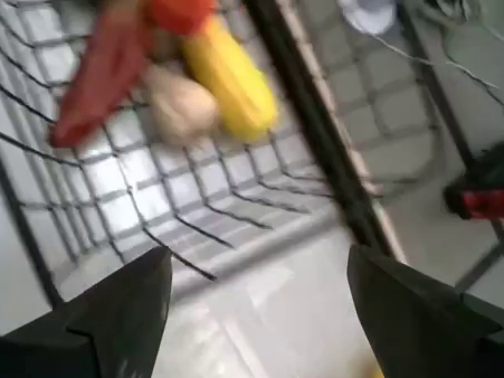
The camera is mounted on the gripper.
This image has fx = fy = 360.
What displacement of the pale garlic at (x=180, y=103), in camera-frame left/right, up/down and forward/back, would make it coincide with the red chilli at (x=97, y=79)? Report lengths in cm.
Answer: Left by 5.3 cm, up by 1.1 cm, back by 1.8 cm.
is the yellow corn at (x=228, y=71) too far away for the fingertips if they can only reach 9 cm?
Answer: Yes.
